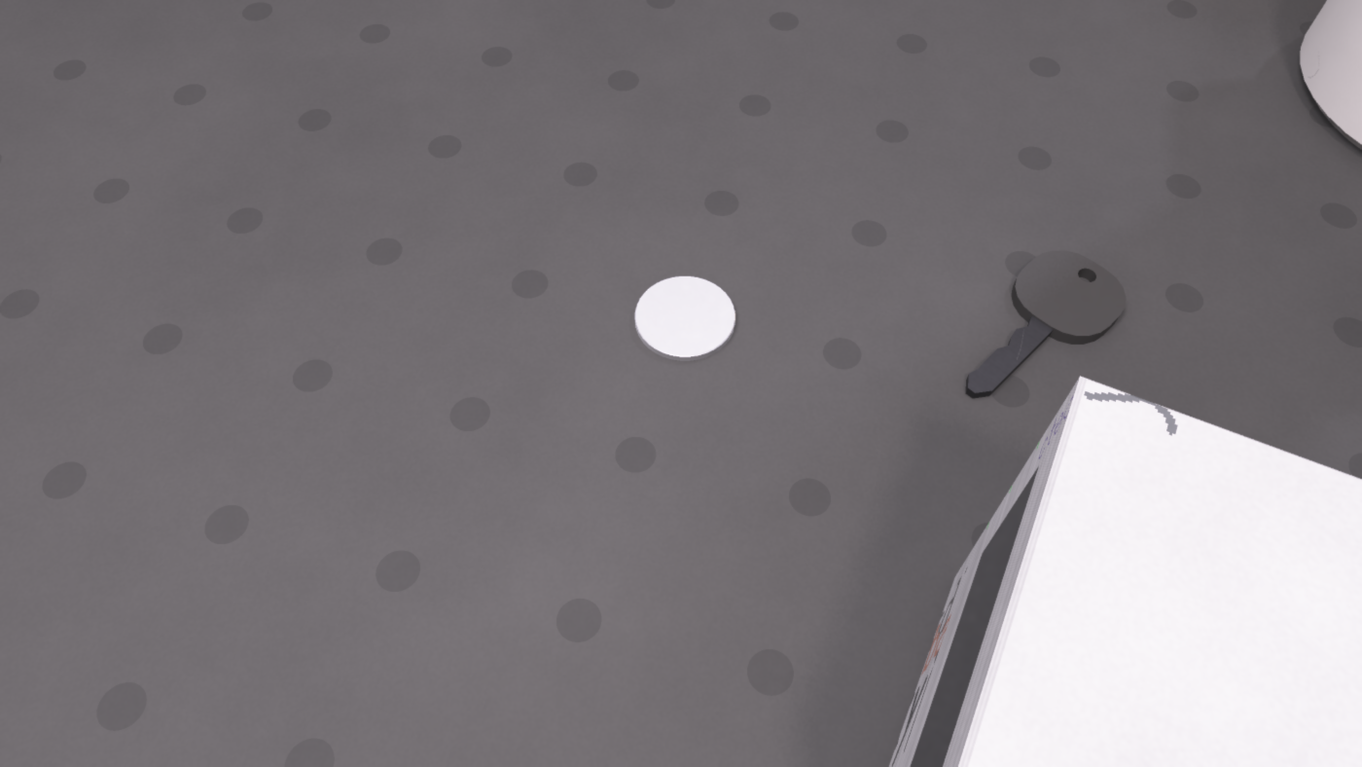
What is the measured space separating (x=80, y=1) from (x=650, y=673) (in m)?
0.248

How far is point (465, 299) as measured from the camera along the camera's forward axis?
0.711 ft

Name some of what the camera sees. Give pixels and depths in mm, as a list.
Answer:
- coin (685, 318): 212 mm

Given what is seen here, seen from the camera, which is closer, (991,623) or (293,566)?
(991,623)

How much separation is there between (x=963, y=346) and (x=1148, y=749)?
12.1 cm

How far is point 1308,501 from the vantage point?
114 mm

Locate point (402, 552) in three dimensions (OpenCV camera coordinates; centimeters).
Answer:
(-5.2, 3.2, 18.4)

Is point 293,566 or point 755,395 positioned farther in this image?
point 755,395

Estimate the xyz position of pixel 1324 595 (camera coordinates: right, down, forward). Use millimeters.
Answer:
(71, 23, 108)

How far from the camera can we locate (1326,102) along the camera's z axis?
0.802 feet

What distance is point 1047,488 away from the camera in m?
0.116

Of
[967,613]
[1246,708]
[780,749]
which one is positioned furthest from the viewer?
[780,749]

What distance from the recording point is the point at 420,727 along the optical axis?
0.166 m

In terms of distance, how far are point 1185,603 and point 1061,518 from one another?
0.015 meters

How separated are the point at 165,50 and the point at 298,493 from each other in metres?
0.146

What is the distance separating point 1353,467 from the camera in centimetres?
19.5

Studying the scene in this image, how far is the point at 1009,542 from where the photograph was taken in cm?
12.8

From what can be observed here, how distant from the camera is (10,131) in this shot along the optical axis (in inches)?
9.64
